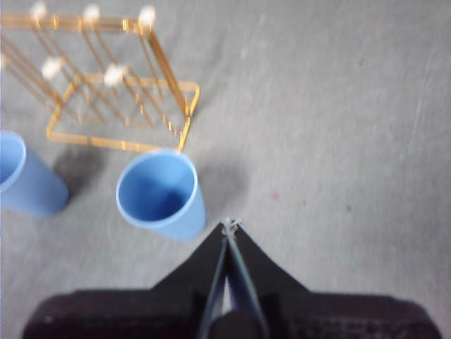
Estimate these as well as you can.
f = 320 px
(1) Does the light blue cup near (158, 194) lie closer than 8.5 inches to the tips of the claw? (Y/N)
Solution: N
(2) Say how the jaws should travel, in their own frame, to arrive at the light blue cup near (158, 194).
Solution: left: 3.5 inches, down: 3.9 inches and forward: 9.8 inches
